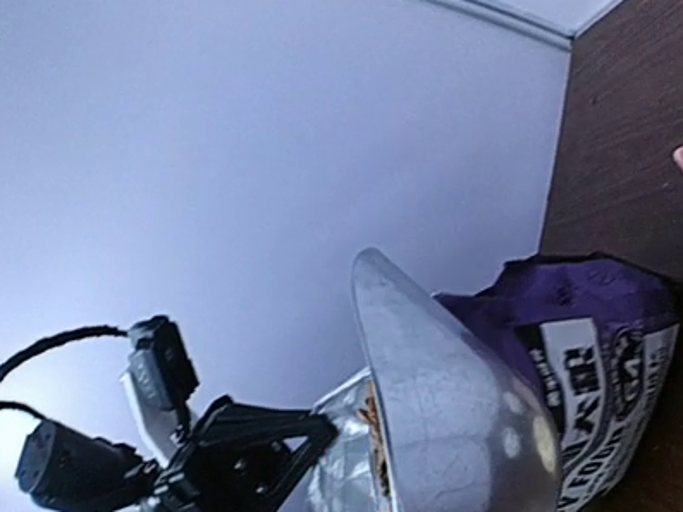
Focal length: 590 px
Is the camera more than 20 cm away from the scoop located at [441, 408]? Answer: no
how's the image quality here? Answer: a bit soft and grainy, with a bluish cast
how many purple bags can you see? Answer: there's one purple bag.
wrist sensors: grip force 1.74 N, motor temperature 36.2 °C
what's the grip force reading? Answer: the grip force is 1.74 N.
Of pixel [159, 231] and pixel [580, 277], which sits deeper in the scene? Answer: That's pixel [159, 231].
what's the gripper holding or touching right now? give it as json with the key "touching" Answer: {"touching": "shiny grey scoop-like container"}
